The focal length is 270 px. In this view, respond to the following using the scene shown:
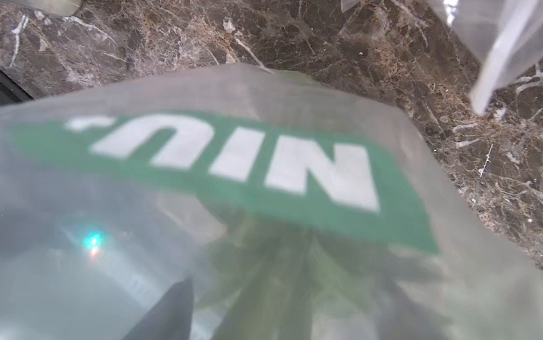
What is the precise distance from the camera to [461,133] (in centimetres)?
27.6

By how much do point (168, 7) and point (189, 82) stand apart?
8.5 cm

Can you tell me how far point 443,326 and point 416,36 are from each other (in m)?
0.256

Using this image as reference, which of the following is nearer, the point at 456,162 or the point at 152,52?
the point at 456,162

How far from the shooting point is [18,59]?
361mm

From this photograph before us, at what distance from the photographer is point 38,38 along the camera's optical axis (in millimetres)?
347

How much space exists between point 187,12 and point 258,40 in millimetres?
89

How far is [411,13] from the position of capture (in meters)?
0.257

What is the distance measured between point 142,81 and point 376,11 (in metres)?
0.279

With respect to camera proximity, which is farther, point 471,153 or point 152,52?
point 152,52

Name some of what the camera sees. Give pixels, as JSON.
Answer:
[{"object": "crown leaves", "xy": [267, 278]}]

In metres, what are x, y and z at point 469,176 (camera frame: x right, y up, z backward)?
(0.217, -0.006, -0.285)

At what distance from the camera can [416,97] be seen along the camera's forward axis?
0.905 feet

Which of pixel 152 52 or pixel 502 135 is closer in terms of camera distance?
pixel 502 135

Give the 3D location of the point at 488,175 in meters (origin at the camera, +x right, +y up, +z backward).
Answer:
(0.235, -0.005, -0.282)

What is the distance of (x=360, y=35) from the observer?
271 millimetres

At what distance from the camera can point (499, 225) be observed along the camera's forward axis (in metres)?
0.292

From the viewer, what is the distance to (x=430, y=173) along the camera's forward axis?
0.291 m
